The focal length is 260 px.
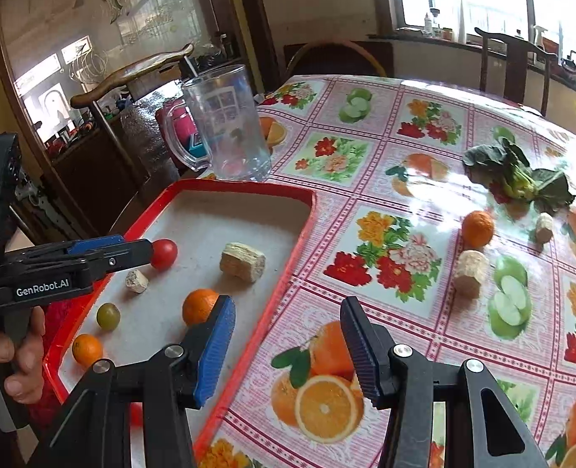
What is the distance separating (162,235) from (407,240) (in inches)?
10.76

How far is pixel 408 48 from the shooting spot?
1064 millimetres

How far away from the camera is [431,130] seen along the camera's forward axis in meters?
0.309

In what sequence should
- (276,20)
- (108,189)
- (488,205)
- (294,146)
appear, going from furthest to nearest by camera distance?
1. (276,20)
2. (108,189)
3. (294,146)
4. (488,205)

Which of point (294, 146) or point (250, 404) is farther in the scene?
point (294, 146)

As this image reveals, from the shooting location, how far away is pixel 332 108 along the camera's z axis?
1.254ft

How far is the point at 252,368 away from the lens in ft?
0.557

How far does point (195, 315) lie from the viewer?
0.578 ft

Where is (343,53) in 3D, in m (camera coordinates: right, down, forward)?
(0.354, -1.144, 1.313)

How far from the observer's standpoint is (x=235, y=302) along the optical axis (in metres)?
0.209

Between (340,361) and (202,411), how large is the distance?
0.107m

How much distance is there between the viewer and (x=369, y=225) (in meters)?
0.243

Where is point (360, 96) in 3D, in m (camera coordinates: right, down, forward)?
(0.120, -0.227, 0.371)

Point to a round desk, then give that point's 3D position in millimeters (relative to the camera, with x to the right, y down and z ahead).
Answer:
(426, 123), at (205, -164, 316)

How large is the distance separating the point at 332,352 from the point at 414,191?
19.6cm

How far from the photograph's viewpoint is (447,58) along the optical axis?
0.953 m

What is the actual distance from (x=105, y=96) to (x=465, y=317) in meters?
1.490

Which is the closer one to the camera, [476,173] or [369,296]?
[369,296]
